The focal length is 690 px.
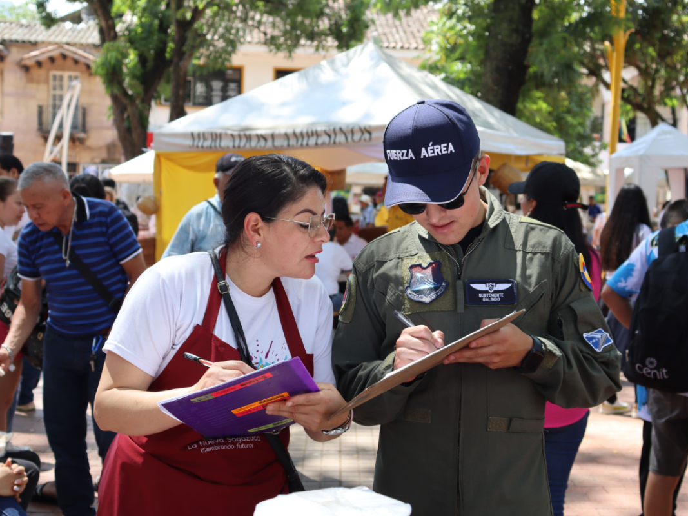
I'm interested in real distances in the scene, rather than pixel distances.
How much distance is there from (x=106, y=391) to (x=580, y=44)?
9390mm

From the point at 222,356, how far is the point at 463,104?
18.8 ft

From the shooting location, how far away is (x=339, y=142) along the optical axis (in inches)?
247

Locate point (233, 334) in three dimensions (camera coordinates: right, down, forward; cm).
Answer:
(-30, 21, 192)

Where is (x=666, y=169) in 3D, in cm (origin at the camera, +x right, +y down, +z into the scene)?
(467, -128, 990)

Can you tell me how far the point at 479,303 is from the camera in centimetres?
186

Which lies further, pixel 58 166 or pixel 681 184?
pixel 681 184

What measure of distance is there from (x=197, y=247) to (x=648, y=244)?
2.76 meters

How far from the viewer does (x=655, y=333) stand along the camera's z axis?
10.2 ft

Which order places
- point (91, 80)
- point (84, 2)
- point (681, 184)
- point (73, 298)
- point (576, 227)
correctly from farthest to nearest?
point (91, 80), point (84, 2), point (681, 184), point (73, 298), point (576, 227)

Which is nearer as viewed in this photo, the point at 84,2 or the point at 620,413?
the point at 620,413

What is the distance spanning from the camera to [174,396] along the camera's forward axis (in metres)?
1.72

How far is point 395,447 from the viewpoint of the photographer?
1.97 metres

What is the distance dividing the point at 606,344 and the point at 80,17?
561 inches

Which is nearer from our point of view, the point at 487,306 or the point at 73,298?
the point at 487,306

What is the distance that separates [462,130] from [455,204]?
19cm

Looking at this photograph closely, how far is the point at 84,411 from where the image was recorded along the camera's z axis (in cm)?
391

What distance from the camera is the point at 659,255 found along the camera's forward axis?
3.32 metres

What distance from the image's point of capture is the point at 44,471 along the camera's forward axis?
485 centimetres

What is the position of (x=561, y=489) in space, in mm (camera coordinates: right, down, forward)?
(947, 1004, 2985)

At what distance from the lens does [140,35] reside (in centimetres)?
1262

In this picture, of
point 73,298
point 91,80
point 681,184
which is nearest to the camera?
point 73,298

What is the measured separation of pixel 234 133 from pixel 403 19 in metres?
24.4
